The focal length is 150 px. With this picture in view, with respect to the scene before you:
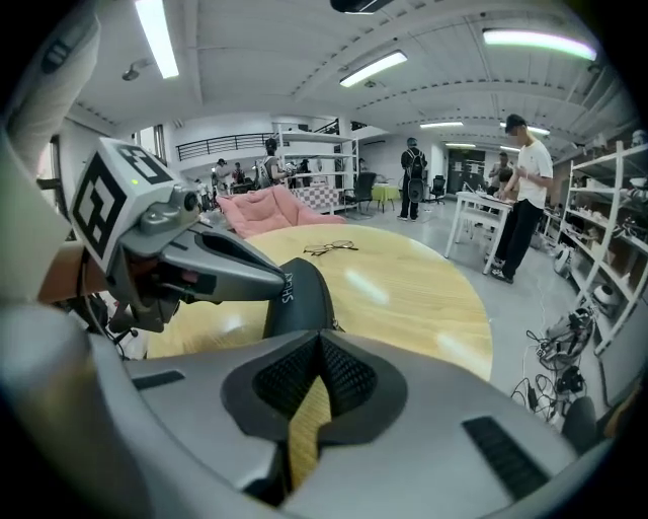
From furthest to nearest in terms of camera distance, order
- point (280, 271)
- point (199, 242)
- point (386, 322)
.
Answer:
point (386, 322) > point (280, 271) > point (199, 242)

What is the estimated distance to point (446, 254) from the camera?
1.57 m

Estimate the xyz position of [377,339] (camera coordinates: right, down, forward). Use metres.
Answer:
(0.063, 0.097, 0.157)

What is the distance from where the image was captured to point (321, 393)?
0.391ft

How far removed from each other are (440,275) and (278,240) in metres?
0.41

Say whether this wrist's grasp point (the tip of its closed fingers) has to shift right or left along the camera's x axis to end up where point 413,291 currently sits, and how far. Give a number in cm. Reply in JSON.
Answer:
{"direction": "right", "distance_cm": 15.2}

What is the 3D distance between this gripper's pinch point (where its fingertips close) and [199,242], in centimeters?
12.0

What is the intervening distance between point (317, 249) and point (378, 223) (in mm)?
2885

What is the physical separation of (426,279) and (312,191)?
2.16 metres

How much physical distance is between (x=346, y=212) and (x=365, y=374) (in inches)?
158.64

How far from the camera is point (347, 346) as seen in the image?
84 millimetres

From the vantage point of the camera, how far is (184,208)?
0.11 m

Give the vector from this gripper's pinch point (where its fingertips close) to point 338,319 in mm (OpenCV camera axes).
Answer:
(28, 31, 80)

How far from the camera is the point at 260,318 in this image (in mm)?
193

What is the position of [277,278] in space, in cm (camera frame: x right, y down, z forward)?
(-4.2, 2.2, 13.9)

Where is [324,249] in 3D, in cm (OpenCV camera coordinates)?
(0.5, -1.2, 36.2)

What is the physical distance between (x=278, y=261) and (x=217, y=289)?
22.7 cm

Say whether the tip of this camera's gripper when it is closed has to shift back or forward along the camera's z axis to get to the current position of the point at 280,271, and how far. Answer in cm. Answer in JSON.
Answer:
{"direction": "forward", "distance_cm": 4.6}

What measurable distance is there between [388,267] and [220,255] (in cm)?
27.4

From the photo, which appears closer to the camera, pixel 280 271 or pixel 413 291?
pixel 280 271

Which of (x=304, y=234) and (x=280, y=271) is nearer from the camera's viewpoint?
(x=280, y=271)

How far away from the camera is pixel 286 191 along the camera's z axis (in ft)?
4.14

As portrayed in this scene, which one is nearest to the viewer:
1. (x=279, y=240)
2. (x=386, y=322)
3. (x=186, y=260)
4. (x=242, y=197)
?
(x=186, y=260)

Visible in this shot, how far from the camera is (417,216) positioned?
3.31 metres

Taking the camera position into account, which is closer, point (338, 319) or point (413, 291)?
point (338, 319)

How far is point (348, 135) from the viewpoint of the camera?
3570mm

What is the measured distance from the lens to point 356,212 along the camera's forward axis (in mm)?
3861
